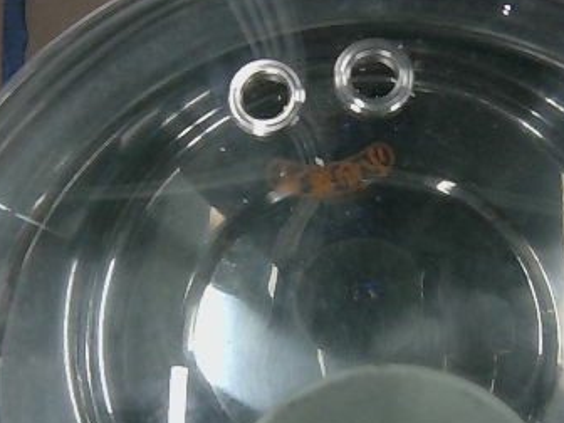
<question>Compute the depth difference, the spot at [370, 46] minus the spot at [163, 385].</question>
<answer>Estimated -3.4 cm.</answer>
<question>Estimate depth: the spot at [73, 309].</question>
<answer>Roughly 20.6 cm from the viewpoint.</answer>
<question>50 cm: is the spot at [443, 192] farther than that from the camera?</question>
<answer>No.</answer>
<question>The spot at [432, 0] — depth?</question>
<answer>I'd say 17.8 cm.</answer>
